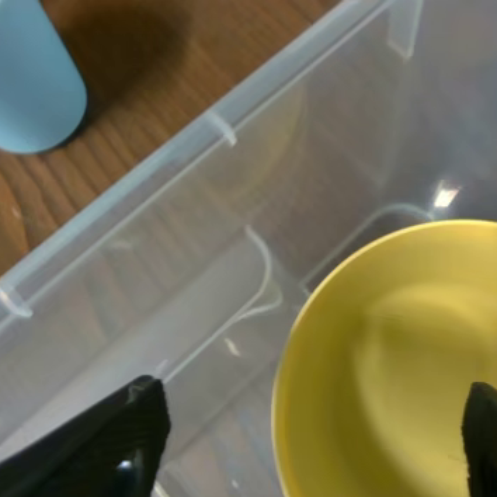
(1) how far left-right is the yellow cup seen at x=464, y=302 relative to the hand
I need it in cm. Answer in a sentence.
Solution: The horizontal offset in the image from the tool tip to the yellow cup seen at x=464, y=302 is 5.7 centimetres right.
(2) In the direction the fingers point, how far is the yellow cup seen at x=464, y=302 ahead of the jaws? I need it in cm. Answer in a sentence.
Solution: Looking down the gripper's axis, the fingertips are behind the yellow cup seen at x=464, y=302 by 7.4 centimetres.
